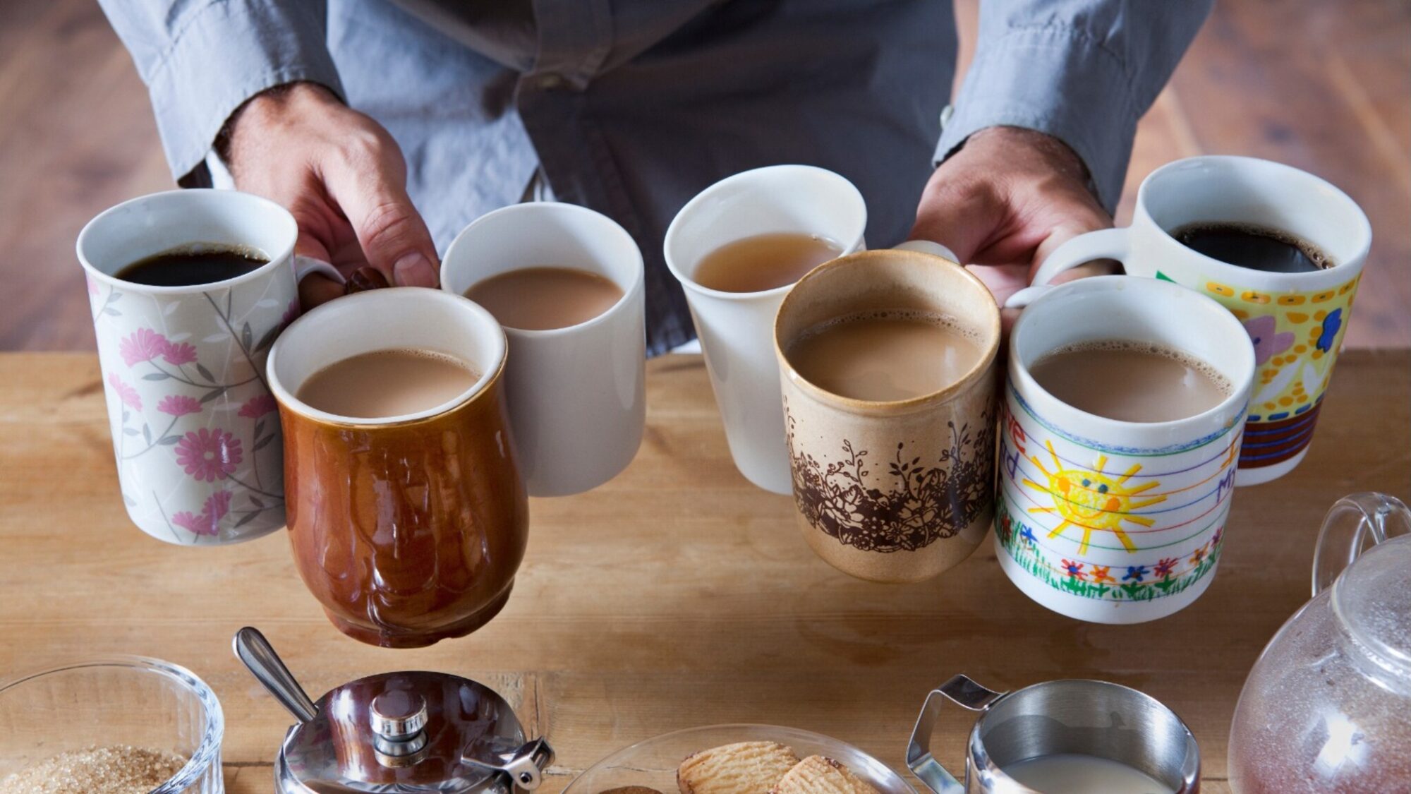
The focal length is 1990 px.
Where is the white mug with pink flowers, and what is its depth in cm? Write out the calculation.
Pixel: (193, 362)
Edges: (185, 193), (202, 543)
Size in pixels = √((202 − 185)² + (543 − 193)²) = 350 px
True size ≈ 12.4 cm
Distance = focal length × true size ÷ size in pixels = 1990 × 12.4 ÷ 350 = 70.5 cm
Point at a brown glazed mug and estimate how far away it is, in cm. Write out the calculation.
Pixel: (401, 476)
Edges: (378, 290), (420, 643)
Size in pixels = √((420 − 378)² + (643 − 290)²) = 355 px
True size ≈ 12.3 cm
Distance = focal length × true size ÷ size in pixels = 1990 × 12.3 ÷ 355 = 68.9 cm
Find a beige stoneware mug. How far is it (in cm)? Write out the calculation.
Pixel: (896, 445)
Edges: (887, 250), (896, 581)
Size in pixels = √((896 − 887)² + (581 − 250)²) = 331 px
True size ≈ 11.4 cm
Distance = focal length × true size ÷ size in pixels = 1990 × 11.4 ÷ 331 = 68.5 cm
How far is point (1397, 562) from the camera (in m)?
0.617
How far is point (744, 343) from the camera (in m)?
0.719
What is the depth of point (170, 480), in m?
0.714
